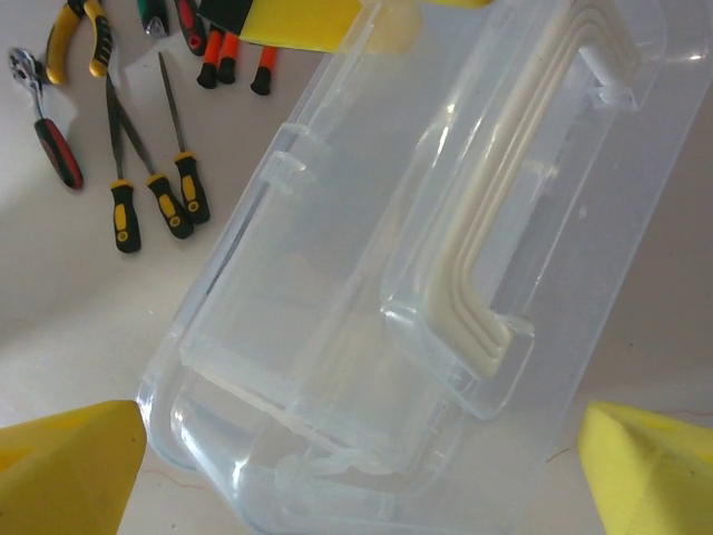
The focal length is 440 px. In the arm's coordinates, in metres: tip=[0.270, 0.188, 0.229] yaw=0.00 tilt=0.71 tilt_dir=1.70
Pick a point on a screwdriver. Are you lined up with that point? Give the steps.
Screwdriver: at (192, 188)
Where the gripper would land if it went straight down: (393, 388)
Offset right in the picture ≈ -0.155 m
Offset up in the picture ≈ 0.149 m
Picture right, in the arm's axes = (cos(yaw), sin(yaw)) = (cos(0.00), sin(0.00)) = (1.000, 0.000)
Picture up, in the arm's axes = (-sin(yaw), cos(yaw)) = (0.000, 1.000)
Move = offset right * picture right + offset up * picture up = -0.155 * (1.000, 0.000) + 0.149 * (0.000, 1.000) = (-0.155, 0.149) m
New position = tip + move = (0.270, 0.188) + (-0.155, 0.149) = (0.115, 0.337) m
Length of the move = sqrt((-0.155)^2 + 0.149^2) = 0.215 m
Lined up (within 0.02 m)? 0.215 >= 0.02, so no
